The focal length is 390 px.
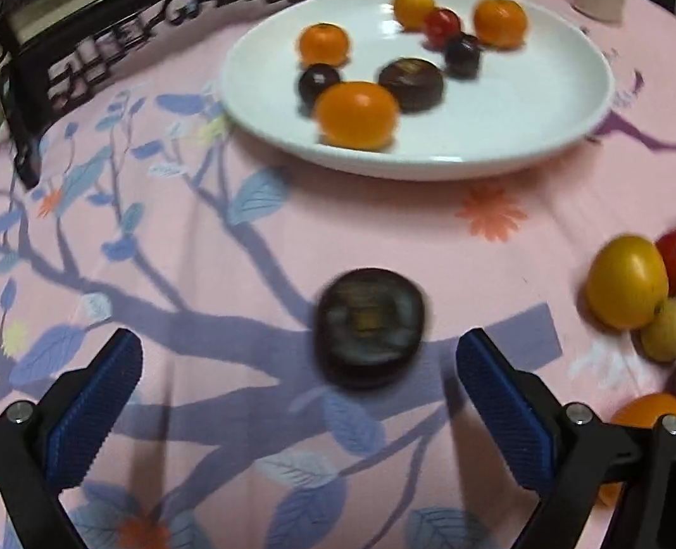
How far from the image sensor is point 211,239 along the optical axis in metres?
0.18

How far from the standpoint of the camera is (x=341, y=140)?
6.92 inches

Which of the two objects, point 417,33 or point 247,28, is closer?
point 417,33

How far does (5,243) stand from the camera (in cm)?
20.6

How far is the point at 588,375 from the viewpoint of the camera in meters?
0.12

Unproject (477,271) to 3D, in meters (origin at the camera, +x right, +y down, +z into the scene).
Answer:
(0.058, 0.000, 0.156)

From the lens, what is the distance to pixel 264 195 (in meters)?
0.19

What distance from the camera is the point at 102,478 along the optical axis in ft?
0.40

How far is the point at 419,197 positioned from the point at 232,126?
12.7cm

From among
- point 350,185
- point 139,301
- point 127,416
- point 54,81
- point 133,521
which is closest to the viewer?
point 133,521

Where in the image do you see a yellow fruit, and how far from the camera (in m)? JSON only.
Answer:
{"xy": [626, 281], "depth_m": 0.112}

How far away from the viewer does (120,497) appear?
116mm

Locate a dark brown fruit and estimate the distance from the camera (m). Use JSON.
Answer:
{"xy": [369, 325], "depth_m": 0.125}

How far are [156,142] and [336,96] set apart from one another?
0.14m

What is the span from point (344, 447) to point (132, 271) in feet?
0.43

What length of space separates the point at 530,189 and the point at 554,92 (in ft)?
0.29

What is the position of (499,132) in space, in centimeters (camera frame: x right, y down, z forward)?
(9.0, -7.4, 19.0)

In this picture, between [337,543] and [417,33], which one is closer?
[337,543]

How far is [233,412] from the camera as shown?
0.441 ft
